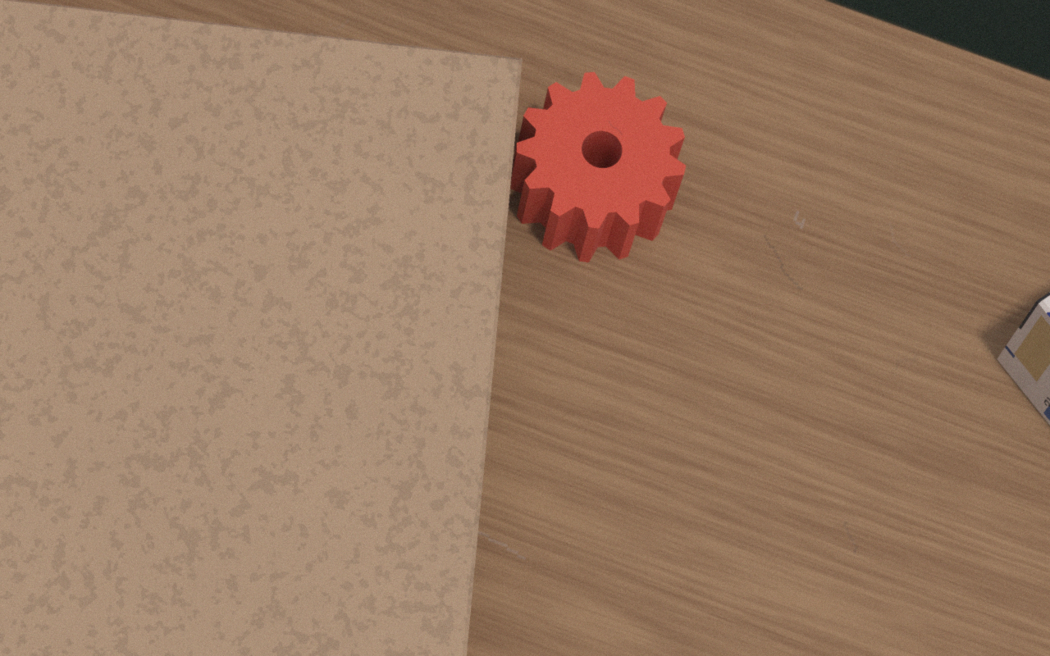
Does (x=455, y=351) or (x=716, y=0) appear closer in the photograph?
(x=455, y=351)

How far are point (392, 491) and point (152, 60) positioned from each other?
0.334 ft

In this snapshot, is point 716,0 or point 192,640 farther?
point 716,0

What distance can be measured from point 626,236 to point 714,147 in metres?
0.036

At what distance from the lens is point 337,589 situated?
0.576 meters

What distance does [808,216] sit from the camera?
0.639m

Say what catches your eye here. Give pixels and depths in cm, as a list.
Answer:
- gear (596, 166): 63.8 cm

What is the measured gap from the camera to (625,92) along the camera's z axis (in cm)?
62.5

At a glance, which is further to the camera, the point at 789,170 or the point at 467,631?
the point at 789,170

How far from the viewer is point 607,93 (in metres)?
0.625

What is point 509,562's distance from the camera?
0.607 metres

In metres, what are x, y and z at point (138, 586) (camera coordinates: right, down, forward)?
(-0.072, 0.049, 0.573)

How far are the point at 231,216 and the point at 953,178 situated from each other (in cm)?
15.5

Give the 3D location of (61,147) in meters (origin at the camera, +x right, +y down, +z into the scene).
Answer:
(-0.091, -0.036, 0.603)

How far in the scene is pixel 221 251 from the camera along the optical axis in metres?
0.598

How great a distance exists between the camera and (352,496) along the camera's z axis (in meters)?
0.583

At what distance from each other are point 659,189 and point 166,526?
0.122m

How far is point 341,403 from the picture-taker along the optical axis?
1.934 ft
